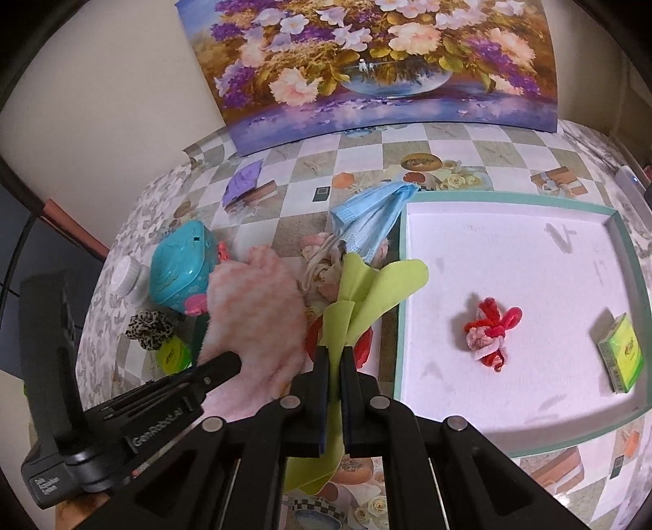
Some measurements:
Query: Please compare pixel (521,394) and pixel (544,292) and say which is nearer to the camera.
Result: pixel (521,394)
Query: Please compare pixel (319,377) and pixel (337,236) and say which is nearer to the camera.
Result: pixel (319,377)
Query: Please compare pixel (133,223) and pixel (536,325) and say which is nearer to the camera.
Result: pixel (536,325)
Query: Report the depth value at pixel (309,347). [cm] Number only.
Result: 21.0
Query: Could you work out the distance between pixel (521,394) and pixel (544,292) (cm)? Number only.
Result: 9.5
